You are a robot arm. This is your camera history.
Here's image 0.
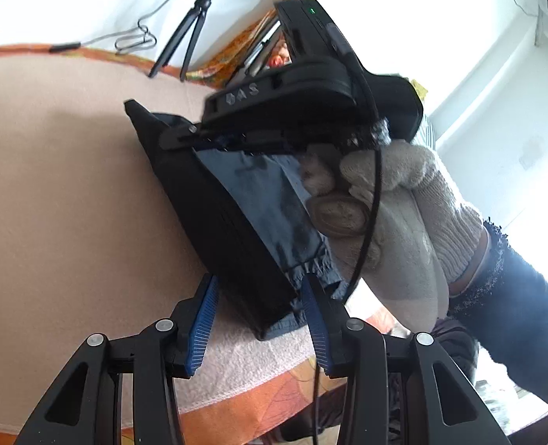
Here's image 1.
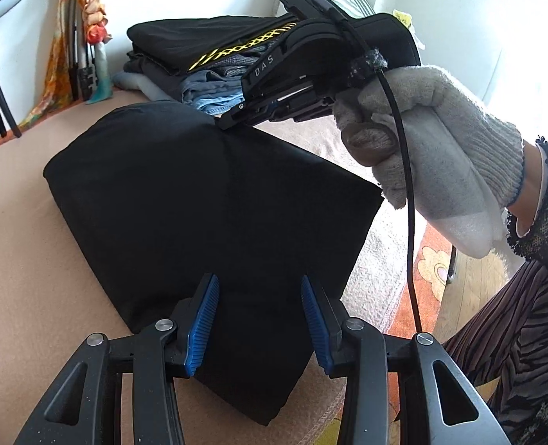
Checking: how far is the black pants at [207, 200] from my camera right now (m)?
0.161

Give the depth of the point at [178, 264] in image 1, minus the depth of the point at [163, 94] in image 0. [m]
-0.204

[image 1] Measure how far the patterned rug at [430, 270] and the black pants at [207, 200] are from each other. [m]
0.210

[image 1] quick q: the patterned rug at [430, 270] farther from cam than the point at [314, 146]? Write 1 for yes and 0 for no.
0

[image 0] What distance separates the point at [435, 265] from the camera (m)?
0.124

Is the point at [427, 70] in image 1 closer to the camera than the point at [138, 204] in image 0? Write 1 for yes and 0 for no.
1

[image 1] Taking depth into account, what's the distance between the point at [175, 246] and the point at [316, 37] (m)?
0.150

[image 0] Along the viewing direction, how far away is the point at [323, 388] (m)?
0.191

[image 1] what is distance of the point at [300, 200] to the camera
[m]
0.170

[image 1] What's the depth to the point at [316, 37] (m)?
0.104

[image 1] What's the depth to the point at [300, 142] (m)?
0.295

